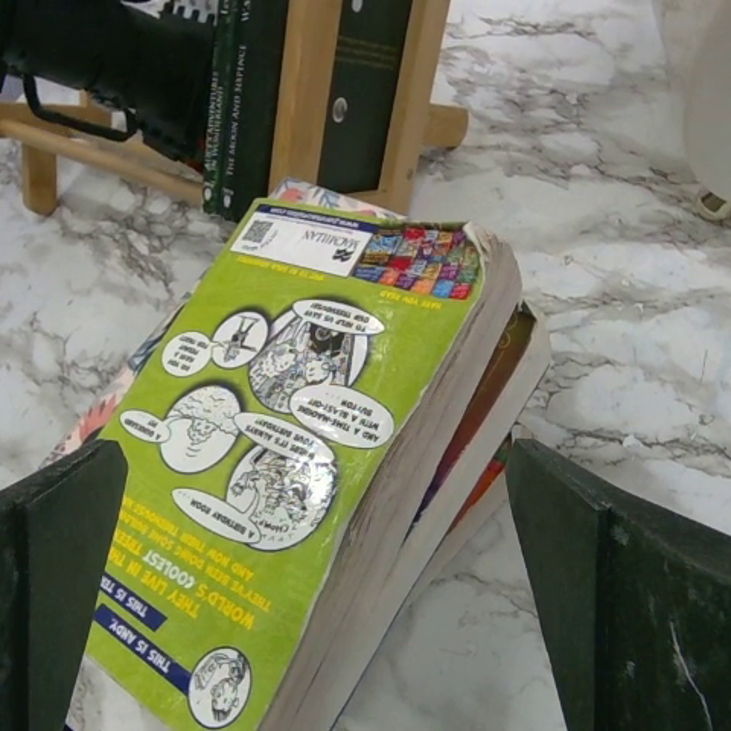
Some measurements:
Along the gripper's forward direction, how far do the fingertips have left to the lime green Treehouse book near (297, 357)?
Around 8.3cm

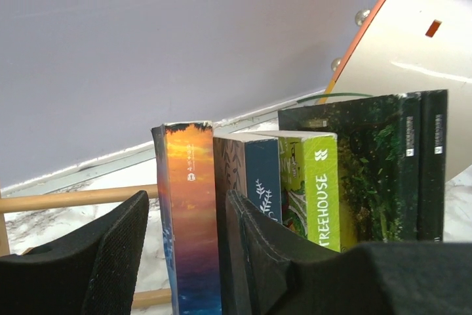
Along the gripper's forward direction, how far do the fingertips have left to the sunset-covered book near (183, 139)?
Around 1.9cm

